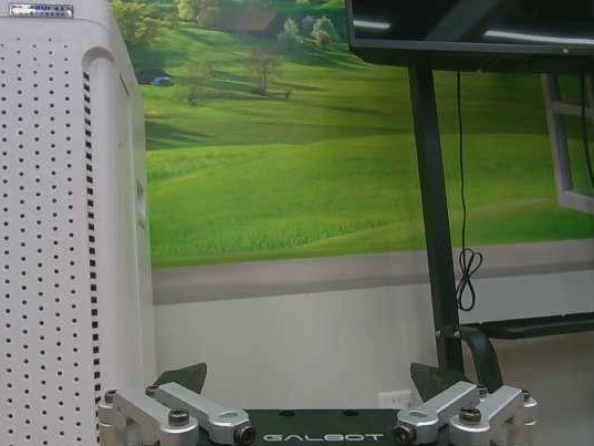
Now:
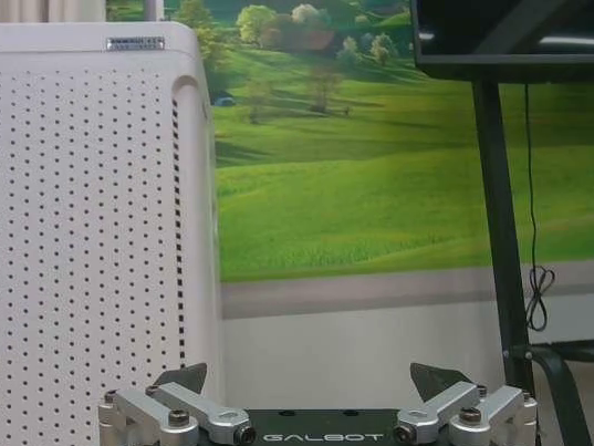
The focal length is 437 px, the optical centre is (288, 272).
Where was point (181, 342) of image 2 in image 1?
[95, 324]
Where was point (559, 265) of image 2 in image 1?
[488, 248]
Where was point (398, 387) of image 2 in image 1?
[337, 369]
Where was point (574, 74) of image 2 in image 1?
[502, 63]
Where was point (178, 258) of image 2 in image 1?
[90, 238]
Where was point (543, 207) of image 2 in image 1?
[477, 193]
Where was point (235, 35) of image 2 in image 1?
[172, 13]
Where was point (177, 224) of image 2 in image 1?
[89, 202]
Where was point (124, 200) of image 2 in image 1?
[30, 177]
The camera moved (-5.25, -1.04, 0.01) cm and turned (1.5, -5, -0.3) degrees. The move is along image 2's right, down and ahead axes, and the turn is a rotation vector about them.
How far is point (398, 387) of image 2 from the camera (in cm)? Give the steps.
Match in image 1: (337, 369)
Lens distortion: small
Corrected for the turn = (337, 369) rotated by (-1.5, 5, 0.3) degrees = (376, 383)
Shift in x = 376 − 398 = -22 px
Pixels from centre = 376 − 288 = 88 px
Depth = (focal length × move right − pixels from centre × move ahead) / shift = (437 × (-5.25) − 88 × 0.01) / (-22) = (-2294.25 − 0.88) / (-22) = -2295.13 / (-22) = 104.3 cm
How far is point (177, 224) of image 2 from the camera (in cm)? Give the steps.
Match in image 1: (89, 202)
Lens distortion: small
Corrected for the turn = (89, 202) rotated by (-1.5, 5, 0.3) degrees = (134, 215)
Shift in x = 134 − 177 = -43 px
Pixels from centre = 134 − 288 = -154 px
Depth = (focal length × move right − pixels from centre × move ahead) / shift = (437 × (-5.25) − (-154) × 0.01) / (-43) = (-2294.25 − (-1.54)) / (-43) = -2292.71 / (-43) = 53.3 cm
